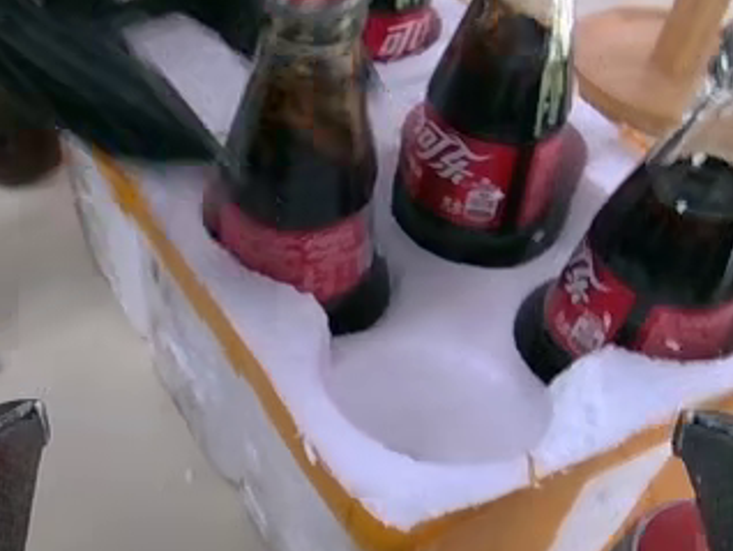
A string stretched from the spot at pixel (x=439, y=333) to the spot at pixel (x=586, y=531) would measure seventy-nine millimetres.
The depth at the spot at pixel (x=586, y=531) is two hundred ninety-seven millimetres.
In this image, the depth of the spot at pixel (x=540, y=160) is roughly three hundred seventeen millimetres.
The spot at pixel (x=17, y=436) has a depth from the camera of eighty-nine millimetres.
The camera sees the spot at pixel (x=31, y=356) at a depth of three hundred sixty-three millimetres.
From the camera's viewpoint, the closer of the spot at pixel (x=529, y=508) and the spot at pixel (x=439, y=333) is the spot at pixel (x=529, y=508).
Measured from the camera, the spot at pixel (x=515, y=365) is two hundred ninety-nine millimetres away.
